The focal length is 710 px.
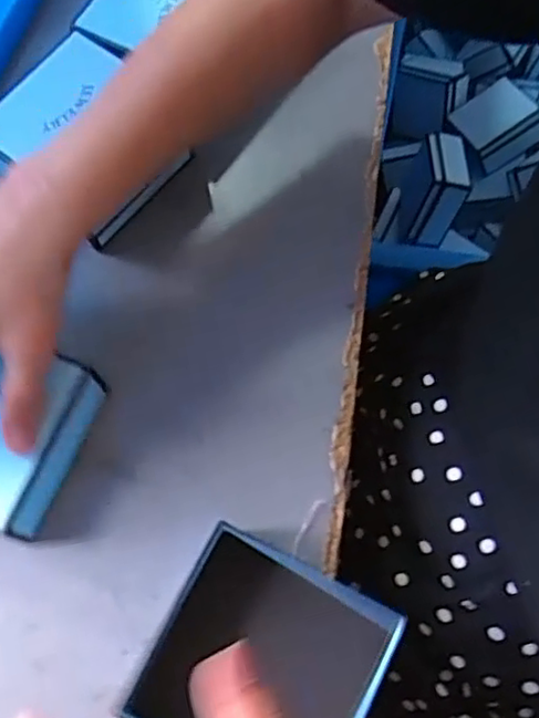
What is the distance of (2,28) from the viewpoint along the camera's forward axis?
0.515 m

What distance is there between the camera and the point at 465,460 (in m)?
0.403

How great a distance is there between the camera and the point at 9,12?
51.8cm

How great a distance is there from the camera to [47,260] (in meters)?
0.343

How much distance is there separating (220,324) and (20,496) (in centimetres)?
15.6

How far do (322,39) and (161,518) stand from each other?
0.273 metres

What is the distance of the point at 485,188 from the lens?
1002 mm

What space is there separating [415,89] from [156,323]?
2.339 feet

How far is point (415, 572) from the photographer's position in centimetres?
43.3

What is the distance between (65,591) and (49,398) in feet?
0.343

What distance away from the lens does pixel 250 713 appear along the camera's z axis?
27.4 centimetres

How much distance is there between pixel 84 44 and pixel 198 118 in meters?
0.141

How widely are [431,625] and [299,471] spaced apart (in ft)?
0.414

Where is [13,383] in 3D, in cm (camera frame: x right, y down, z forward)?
(-13.1, 1.3, 35.2)

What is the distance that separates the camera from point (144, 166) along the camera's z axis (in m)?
0.359

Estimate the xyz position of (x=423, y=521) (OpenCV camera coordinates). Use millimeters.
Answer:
(90, 97, 425)

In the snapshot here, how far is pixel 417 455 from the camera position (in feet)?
1.417

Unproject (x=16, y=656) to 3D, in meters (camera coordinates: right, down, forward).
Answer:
(-0.135, 0.158, 0.363)
